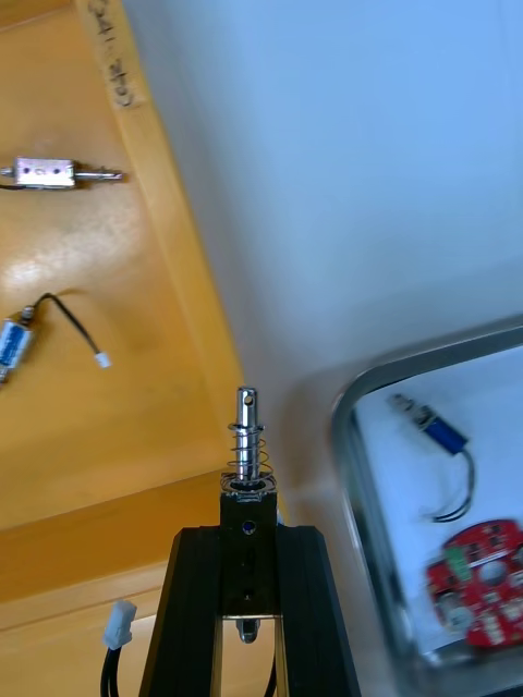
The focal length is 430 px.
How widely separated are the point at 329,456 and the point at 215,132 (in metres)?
0.206

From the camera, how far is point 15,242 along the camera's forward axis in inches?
9.43

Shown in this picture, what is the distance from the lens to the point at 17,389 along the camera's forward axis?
0.260m

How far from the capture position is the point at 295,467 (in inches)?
10.99

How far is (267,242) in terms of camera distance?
0.245 metres

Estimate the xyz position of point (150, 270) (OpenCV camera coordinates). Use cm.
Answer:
(-5.7, -3.9, 24.5)

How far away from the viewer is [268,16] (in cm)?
21.9

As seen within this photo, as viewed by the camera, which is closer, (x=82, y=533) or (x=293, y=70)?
(x=293, y=70)

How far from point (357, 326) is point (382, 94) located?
0.128m

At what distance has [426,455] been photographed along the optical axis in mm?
275

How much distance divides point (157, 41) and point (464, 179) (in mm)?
182

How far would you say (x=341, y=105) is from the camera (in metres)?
0.229

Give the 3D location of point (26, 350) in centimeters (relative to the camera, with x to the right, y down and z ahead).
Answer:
(-13.4, 0.7, 25.4)

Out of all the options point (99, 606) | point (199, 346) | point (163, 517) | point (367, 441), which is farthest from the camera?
point (367, 441)

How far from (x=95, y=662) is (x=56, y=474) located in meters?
0.153

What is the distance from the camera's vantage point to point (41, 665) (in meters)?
0.307

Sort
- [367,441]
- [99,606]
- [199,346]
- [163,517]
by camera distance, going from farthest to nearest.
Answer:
[367,441] → [163,517] → [99,606] → [199,346]

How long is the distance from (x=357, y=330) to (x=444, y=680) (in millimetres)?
256

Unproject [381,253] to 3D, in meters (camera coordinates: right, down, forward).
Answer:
(0.076, -0.049, 0.248)

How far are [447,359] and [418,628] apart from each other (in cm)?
21.4

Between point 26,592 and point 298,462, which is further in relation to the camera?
point 298,462

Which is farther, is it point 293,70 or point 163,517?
point 163,517

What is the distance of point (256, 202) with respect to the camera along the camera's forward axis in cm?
24.0
